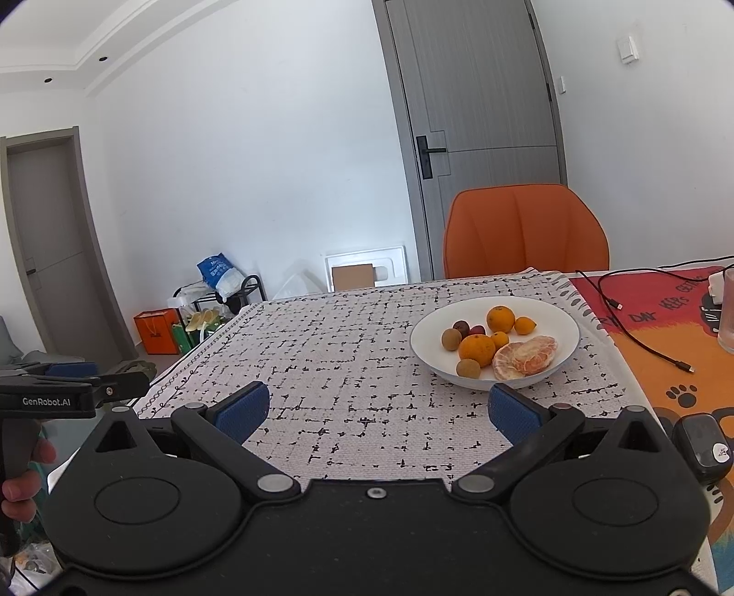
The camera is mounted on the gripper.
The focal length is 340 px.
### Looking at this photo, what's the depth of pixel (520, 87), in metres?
1.442 metres.

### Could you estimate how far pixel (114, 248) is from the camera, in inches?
85.9 inches.

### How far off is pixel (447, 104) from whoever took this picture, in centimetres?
155.5 centimetres.

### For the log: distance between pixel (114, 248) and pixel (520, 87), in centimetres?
309.0 centimetres.

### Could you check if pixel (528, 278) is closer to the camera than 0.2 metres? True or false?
False.

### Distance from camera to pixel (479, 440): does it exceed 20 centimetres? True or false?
True.

